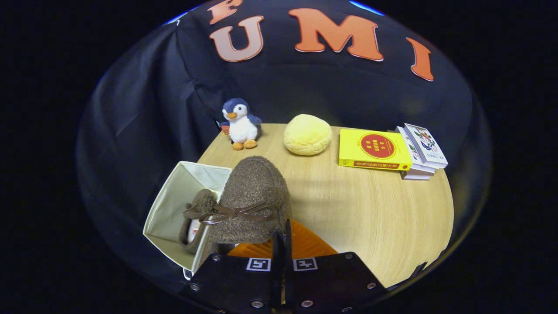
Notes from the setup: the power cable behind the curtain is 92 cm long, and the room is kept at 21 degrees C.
Can you see whether the spot at pixel x=230, y=164 or the open storage box at pixel x=167, y=209 is farther from the camera? Tell me briefly.
The spot at pixel x=230, y=164 is deeper.
How far from the wooden table at pixel x=362, y=209 is the open storage box at pixel x=167, y=209? Tell me briefly.
About 53.3 centimeters, straight-line.
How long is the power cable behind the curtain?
92 cm
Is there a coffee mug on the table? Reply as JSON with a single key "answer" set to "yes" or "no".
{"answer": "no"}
Is it the wooden table at pixel x=362, y=209 or the brown fuzzy shoe at pixel x=255, y=198 that's farther from the camera? Tell me briefly.
Looks like the wooden table.
Report the depth value at the spot at pixel x=335, y=220. Tell me briefly.
33.6 centimeters, roughly.
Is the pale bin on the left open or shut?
The pale bin is open at the top.
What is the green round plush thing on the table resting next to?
It's yellow, not green; it's near the penguin.
